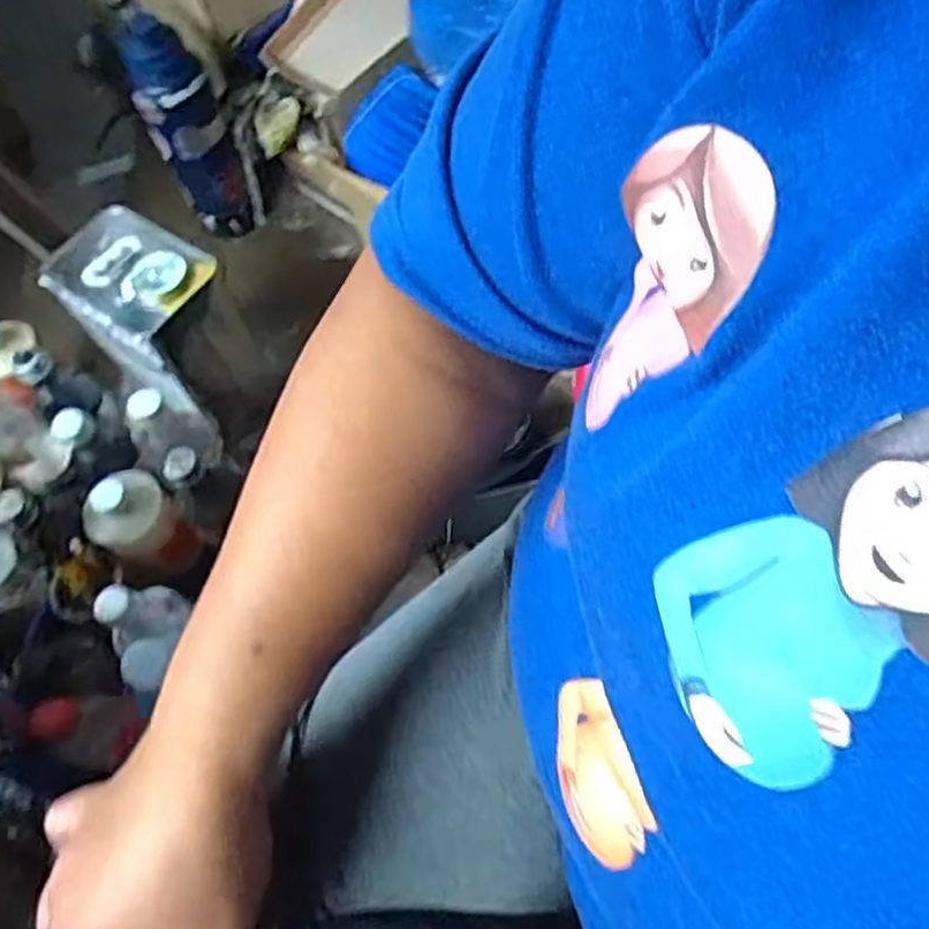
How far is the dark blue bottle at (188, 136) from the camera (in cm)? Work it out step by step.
Endpoints: (131, 6), (246, 235)
Physical size ~ 32.1 cm
Size in pixels = sqrt((246 - 131)**2 + (235 - 6)**2) = 256 px
Focal length ~ 770 px
Distance = focal length * physical size / size in pixels = 770 * 32.1 / 256 = 96.6 cm
